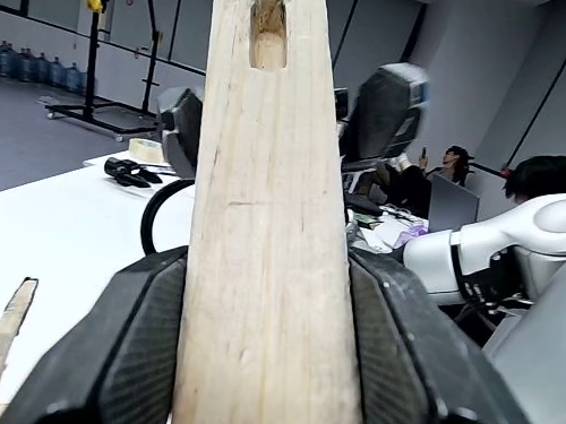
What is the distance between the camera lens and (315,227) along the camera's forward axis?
0.09 metres

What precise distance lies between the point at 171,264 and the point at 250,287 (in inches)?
0.80

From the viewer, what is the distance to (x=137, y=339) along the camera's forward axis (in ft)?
0.19

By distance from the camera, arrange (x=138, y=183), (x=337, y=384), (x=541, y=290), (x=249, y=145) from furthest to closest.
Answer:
(x=138, y=183), (x=541, y=290), (x=249, y=145), (x=337, y=384)

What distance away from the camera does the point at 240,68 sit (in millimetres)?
113

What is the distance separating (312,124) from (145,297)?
69mm

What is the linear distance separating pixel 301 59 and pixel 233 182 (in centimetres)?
5.0

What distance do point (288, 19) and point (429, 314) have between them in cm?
10.6

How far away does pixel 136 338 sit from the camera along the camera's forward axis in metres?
0.06

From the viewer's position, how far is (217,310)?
76 mm

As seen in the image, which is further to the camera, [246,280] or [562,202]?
[562,202]

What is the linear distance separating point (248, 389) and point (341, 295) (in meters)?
0.03

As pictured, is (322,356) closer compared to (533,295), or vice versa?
(322,356)

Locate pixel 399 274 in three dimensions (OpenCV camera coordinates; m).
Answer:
(0.026, 0.014, 0.076)

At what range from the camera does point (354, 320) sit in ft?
0.26

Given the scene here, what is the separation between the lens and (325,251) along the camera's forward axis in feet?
0.28

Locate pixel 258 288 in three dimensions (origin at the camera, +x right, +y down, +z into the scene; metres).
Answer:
(-0.006, 0.018, 0.080)

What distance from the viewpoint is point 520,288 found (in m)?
0.31

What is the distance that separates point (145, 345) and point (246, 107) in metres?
0.07

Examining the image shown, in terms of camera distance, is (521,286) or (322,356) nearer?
(322,356)

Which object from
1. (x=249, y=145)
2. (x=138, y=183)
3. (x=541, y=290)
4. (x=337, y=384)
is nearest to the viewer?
(x=337, y=384)

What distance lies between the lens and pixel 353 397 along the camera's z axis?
0.07 meters

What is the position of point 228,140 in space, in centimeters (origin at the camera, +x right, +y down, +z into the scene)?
(-1.6, -2.1, 10.1)
